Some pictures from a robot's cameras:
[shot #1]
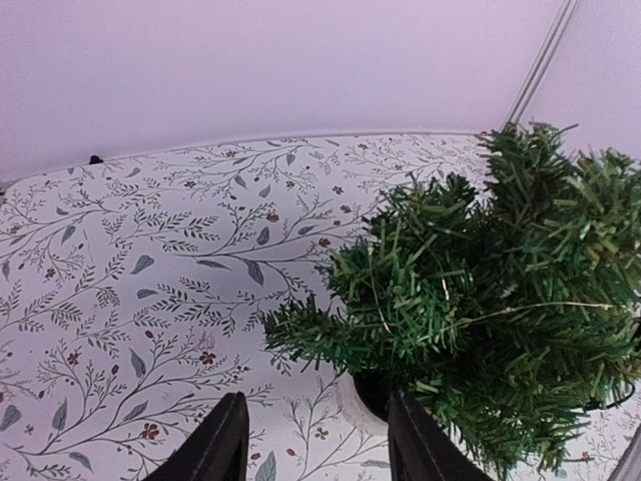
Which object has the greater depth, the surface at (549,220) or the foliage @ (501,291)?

the foliage @ (501,291)

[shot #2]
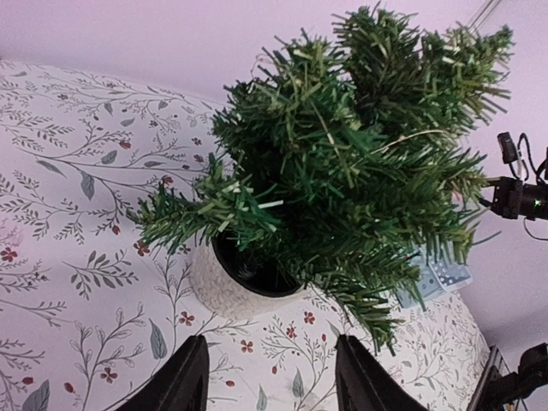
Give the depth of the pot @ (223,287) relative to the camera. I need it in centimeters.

22 cm

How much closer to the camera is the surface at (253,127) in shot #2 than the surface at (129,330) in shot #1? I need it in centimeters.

17 cm

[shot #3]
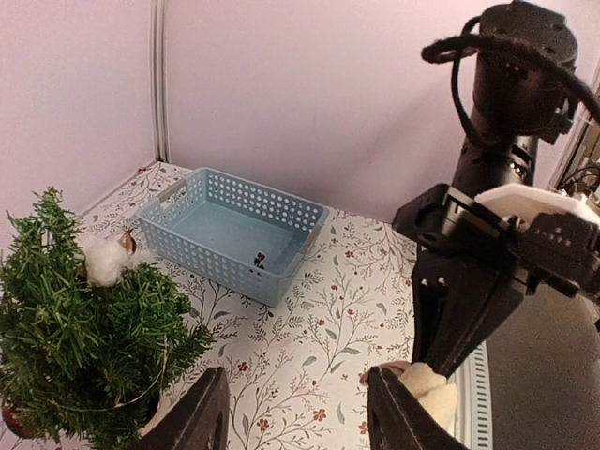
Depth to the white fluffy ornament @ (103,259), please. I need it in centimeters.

20 cm

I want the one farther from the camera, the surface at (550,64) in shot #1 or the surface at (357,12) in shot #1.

the surface at (550,64) in shot #1

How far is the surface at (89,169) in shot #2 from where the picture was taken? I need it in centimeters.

28 cm

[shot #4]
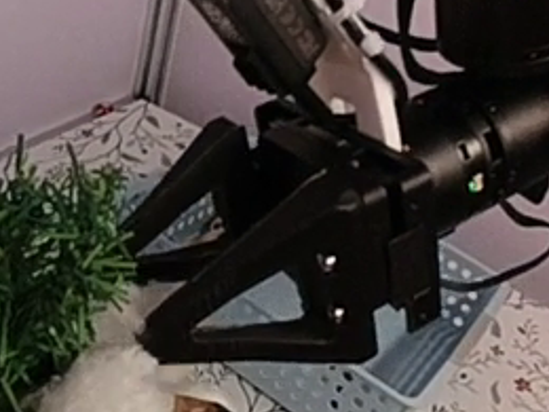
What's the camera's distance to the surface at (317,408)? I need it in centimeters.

52 cm

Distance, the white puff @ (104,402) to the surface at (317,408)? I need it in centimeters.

34 cm

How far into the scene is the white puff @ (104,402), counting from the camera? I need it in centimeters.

20 cm

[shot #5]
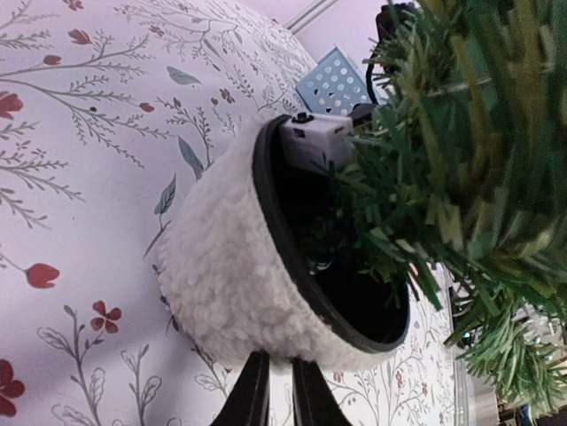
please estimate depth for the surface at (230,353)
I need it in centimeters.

10 cm

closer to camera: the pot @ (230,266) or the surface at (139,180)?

the pot @ (230,266)

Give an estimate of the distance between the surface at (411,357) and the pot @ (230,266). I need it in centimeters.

28 cm

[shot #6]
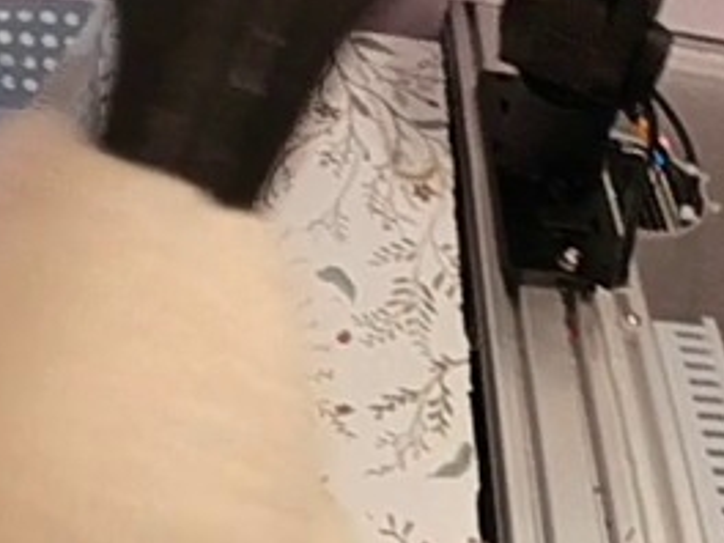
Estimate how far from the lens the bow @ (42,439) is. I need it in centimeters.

5 cm

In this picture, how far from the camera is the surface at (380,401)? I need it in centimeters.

42 cm

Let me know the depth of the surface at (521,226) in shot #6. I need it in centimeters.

51 cm

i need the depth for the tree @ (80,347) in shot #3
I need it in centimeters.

15 cm

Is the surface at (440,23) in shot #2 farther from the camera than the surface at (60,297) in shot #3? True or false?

true

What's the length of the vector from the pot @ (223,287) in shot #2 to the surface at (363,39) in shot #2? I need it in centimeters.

21 cm

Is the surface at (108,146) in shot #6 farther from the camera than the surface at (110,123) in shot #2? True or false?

false

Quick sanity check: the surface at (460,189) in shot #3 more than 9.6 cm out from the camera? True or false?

true

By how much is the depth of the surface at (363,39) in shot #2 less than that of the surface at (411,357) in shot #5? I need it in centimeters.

11 cm

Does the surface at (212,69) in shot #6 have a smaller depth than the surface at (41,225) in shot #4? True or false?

true

